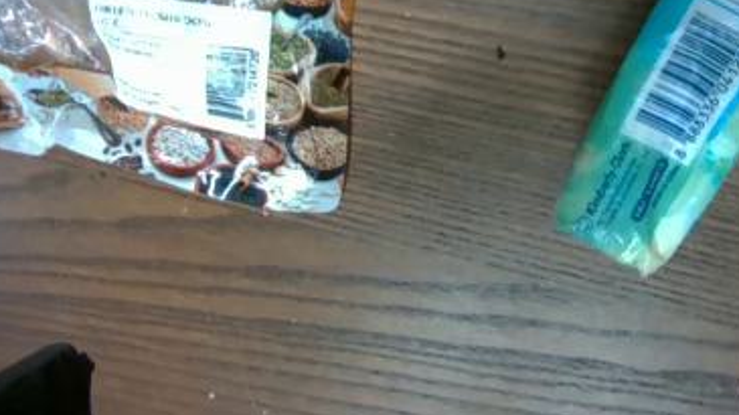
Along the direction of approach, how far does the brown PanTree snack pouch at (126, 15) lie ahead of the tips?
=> 4.3in
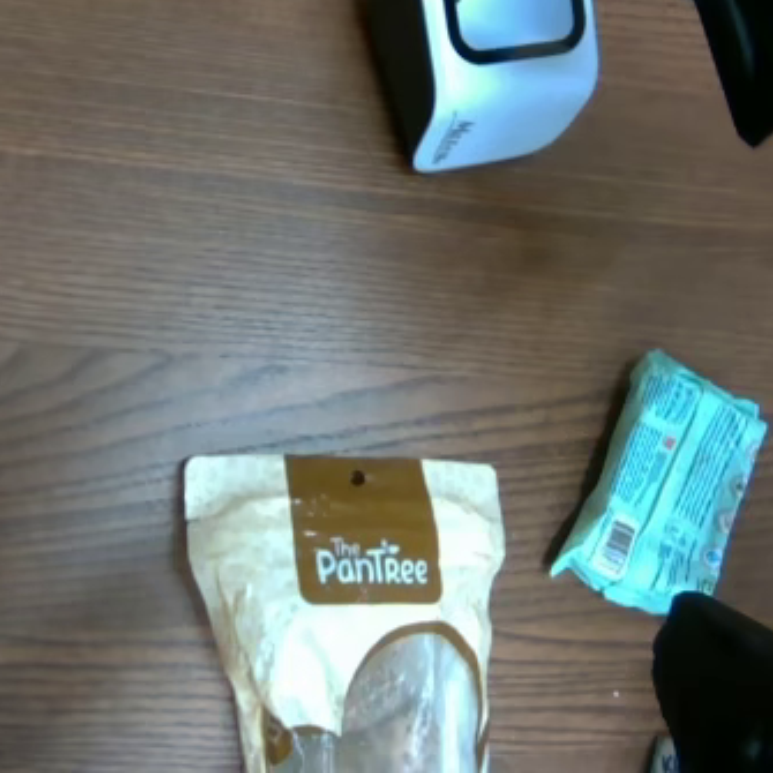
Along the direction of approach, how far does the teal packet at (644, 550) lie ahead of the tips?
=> 8.3in
